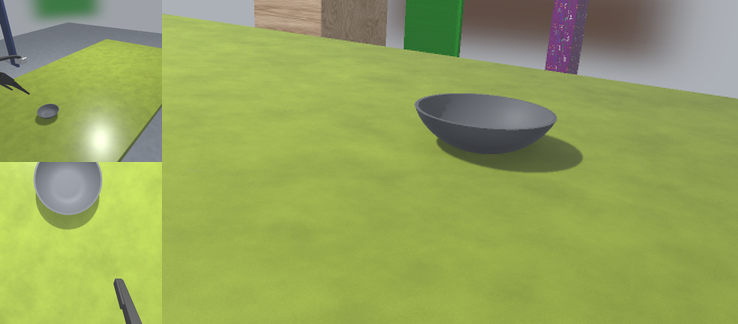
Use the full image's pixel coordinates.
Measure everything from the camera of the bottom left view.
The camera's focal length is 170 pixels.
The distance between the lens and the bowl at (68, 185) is 0.324 m.
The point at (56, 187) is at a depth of 0.321 m.
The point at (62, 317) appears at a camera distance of 0.349 m.
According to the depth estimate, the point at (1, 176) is 0.308 m from the camera.
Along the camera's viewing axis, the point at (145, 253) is 0.363 m out.
